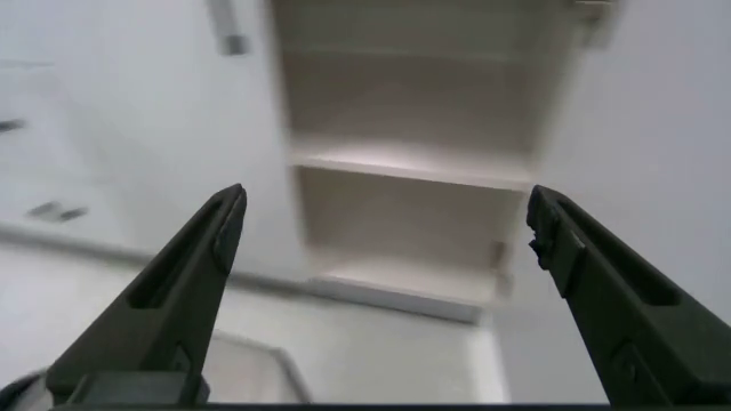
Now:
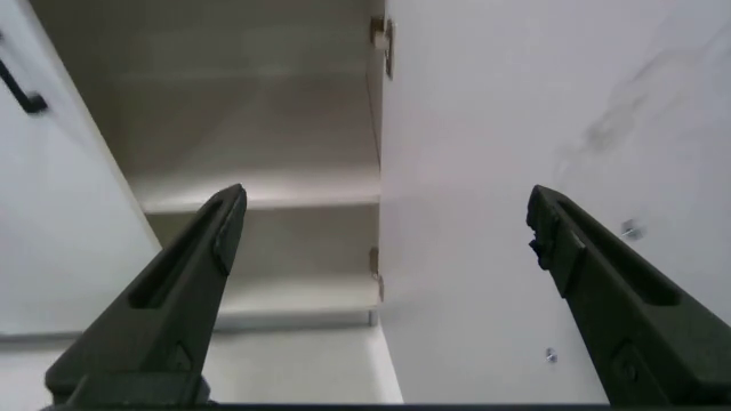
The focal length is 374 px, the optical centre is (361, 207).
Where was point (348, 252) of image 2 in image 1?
[463, 244]
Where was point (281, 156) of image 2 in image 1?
[423, 132]
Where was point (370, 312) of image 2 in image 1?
[475, 309]
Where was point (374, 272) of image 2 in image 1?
[494, 268]
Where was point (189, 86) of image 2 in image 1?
[332, 57]
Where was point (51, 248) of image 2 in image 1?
[206, 184]
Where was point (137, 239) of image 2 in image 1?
[279, 189]
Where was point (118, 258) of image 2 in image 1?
[257, 204]
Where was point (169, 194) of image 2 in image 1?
[316, 151]
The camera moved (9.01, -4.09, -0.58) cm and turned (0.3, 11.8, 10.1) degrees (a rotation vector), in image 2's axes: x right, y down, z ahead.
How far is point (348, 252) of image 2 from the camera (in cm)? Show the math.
Match in image 1: (463, 244)
Lens distortion: small
With the camera's turn undone = (463, 244) rotated by (-0.3, -11.8, -10.1) degrees = (389, 233)
Parallax in x = 389 - 348 = 41 px
Pixels from centre = 389 - 361 = 28 px
Depth = (focal length * move right - pixels from centre * move ahead) / parallax = (374 * 9.01 - 28 * (-0.58)) / 41 = (3369.74 - (-16.24)) / 41 = 3385.98 / 41 = 82.6 cm
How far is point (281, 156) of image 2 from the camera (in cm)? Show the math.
Match in image 1: (423, 132)
Lens distortion: small
With the camera's turn undone = (423, 132) rotated by (-0.3, -11.8, -10.1) degrees = (332, 132)
Parallax in x = 332 - 281 = 51 px
Pixels from centre = 332 - 361 = -29 px
Depth = (focal length * move right - pixels from centre * move ahead) / parallax = (374 * 9.01 - (-29) * (-0.58)) / 51 = (3369.74 - 16.82) / 51 = 3352.92 / 51 = 65.7 cm
